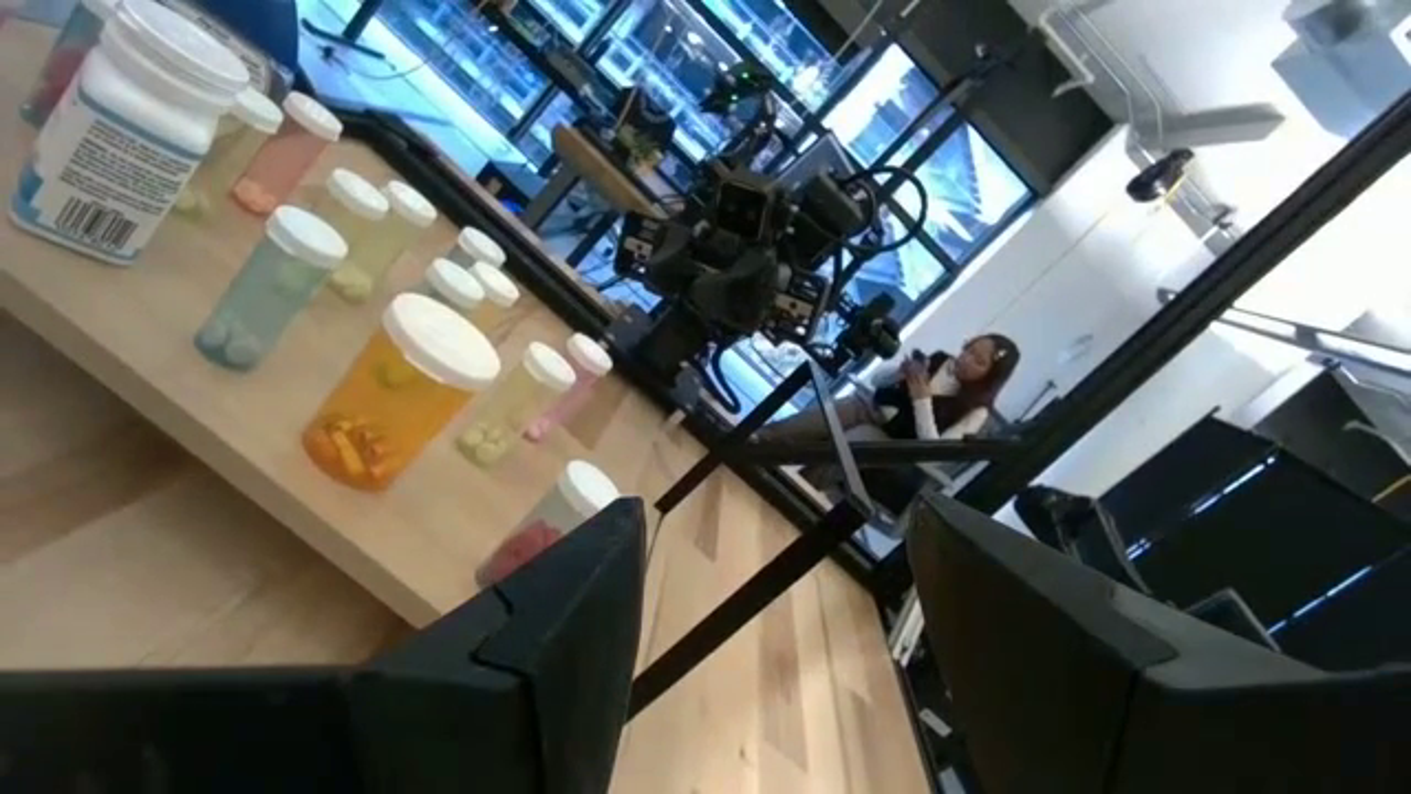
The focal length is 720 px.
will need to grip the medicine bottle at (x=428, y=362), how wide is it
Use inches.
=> Just about 1.5 inches.
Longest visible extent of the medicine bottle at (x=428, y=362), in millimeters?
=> Approximately 77 millimeters.
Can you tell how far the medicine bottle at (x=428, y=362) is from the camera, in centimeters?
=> I'd say 25.0 centimeters.
